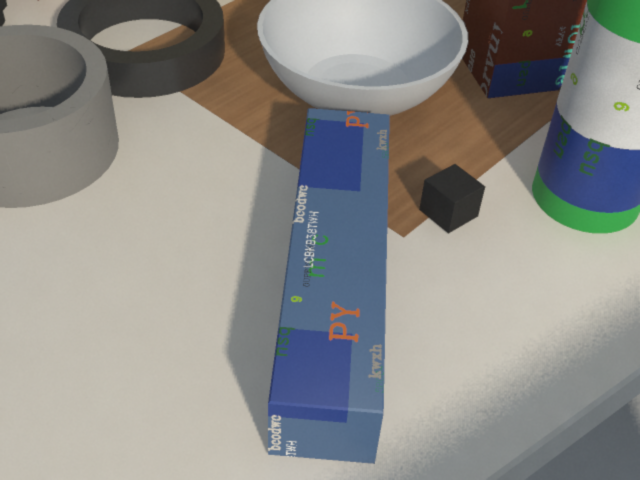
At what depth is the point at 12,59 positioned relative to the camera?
462 mm

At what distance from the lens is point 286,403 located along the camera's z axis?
1.006 ft

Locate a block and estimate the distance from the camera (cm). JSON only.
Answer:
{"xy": [451, 198], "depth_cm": 41.3}

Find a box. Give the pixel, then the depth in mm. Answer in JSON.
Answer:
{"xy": [334, 295], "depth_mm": 344}

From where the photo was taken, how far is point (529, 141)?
48.4 centimetres

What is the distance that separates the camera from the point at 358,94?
44.2 cm

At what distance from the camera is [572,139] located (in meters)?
0.404

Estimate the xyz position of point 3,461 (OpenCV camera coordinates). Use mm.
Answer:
(-124, 87, 327)

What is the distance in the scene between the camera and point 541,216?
1.441ft

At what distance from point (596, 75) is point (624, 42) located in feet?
0.072

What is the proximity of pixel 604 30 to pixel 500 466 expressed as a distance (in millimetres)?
191

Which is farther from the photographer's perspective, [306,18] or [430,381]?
[306,18]

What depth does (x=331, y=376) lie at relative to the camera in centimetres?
31.6

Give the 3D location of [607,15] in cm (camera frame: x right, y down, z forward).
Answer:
(12.4, -9.7, 35.9)

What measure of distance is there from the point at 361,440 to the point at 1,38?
29.6 centimetres

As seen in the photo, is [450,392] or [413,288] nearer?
[450,392]

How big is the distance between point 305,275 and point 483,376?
0.091 m

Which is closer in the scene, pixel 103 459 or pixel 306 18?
pixel 103 459

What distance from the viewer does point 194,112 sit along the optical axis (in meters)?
0.489
